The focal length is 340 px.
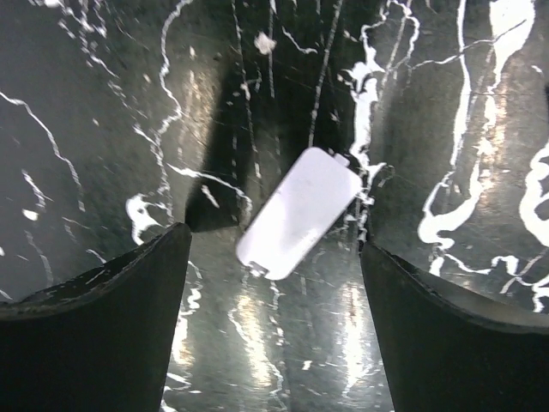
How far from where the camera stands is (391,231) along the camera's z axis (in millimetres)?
146

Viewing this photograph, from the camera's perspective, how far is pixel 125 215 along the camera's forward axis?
0.155 m

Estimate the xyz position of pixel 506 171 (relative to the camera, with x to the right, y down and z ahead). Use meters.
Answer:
(0.089, -0.015, 0.129)

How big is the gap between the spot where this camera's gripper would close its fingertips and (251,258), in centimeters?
1.6

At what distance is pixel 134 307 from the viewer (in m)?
0.087

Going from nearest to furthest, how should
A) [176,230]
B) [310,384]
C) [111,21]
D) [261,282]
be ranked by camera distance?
[111,21]
[176,230]
[261,282]
[310,384]

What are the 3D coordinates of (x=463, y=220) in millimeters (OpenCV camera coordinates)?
(78, 4, 141)

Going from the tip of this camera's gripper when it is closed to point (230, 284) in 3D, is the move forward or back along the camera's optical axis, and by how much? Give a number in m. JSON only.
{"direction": "forward", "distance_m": 0.020}

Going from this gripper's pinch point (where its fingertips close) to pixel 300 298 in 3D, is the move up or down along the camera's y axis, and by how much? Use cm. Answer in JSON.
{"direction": "down", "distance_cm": 2.5}

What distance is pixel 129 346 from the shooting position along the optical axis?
84 millimetres

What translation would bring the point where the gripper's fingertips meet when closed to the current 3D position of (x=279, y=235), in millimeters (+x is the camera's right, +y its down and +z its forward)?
(2, -8, 3)

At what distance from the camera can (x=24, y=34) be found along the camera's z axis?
12.3 centimetres

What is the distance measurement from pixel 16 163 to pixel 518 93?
204mm

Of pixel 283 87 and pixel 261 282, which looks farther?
pixel 261 282

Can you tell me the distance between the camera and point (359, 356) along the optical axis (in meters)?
0.185

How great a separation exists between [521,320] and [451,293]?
2.4 centimetres

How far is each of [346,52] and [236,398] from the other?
0.677 feet

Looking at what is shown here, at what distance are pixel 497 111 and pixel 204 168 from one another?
11.3 centimetres

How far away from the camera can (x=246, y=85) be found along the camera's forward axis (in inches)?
4.87

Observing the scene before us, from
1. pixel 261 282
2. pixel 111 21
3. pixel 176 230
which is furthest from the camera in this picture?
pixel 261 282

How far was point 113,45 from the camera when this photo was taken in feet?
0.398

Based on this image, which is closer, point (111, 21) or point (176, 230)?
point (111, 21)

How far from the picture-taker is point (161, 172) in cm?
14.3

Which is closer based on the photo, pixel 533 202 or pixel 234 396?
pixel 533 202

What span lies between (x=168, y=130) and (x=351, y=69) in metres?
0.074

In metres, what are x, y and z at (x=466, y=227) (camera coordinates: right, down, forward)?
(0.080, 0.007, 0.142)

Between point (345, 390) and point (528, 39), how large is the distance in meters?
0.191
